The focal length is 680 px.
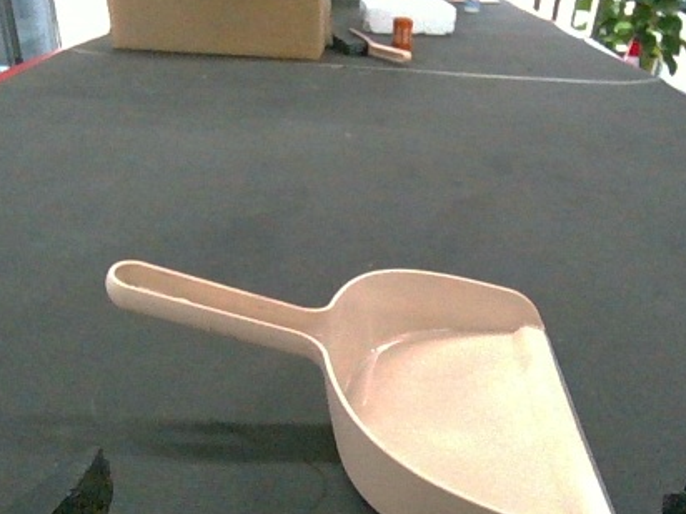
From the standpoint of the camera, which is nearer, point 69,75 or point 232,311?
point 232,311

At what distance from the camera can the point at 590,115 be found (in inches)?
45.46

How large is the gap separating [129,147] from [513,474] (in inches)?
27.67

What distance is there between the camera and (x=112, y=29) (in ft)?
4.796

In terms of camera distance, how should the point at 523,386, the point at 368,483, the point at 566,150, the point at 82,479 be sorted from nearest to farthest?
1. the point at 82,479
2. the point at 368,483
3. the point at 523,386
4. the point at 566,150

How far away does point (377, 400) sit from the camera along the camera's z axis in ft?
1.395

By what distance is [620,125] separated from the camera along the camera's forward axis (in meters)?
1.105

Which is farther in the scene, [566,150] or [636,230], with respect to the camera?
[566,150]

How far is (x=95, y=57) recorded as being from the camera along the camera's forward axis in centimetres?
142.5

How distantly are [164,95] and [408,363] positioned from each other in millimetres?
853

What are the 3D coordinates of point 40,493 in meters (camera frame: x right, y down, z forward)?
(-0.041, 0.032, 0.088)

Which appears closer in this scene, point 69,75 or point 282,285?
point 282,285

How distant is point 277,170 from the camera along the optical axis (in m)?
0.841

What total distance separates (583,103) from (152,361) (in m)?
1.017

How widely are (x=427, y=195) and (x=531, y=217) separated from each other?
0.122 meters

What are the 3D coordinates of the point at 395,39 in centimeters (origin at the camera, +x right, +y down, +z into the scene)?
(12.2, -50.6, 159.1)

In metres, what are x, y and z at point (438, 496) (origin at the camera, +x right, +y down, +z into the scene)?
(0.044, 0.110, 0.297)

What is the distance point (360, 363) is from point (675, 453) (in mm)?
204

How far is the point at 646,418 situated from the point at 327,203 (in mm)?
423

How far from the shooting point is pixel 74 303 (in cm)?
53.3

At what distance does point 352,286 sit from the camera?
430 millimetres

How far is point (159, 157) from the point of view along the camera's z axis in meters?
0.868

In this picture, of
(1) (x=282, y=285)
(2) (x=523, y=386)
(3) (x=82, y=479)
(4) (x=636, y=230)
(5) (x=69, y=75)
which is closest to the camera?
(3) (x=82, y=479)
